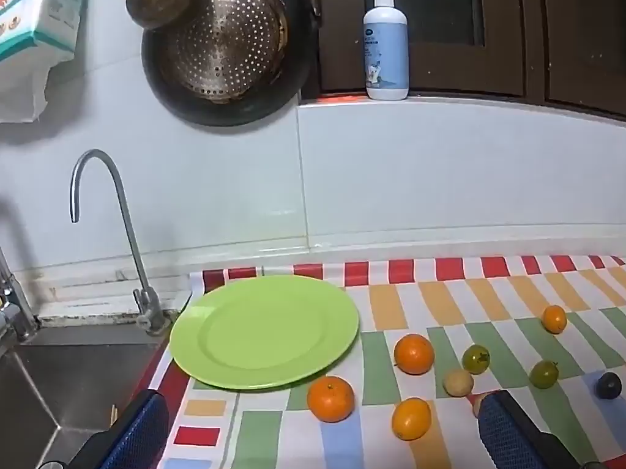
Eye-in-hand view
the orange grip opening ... 4.1 cm
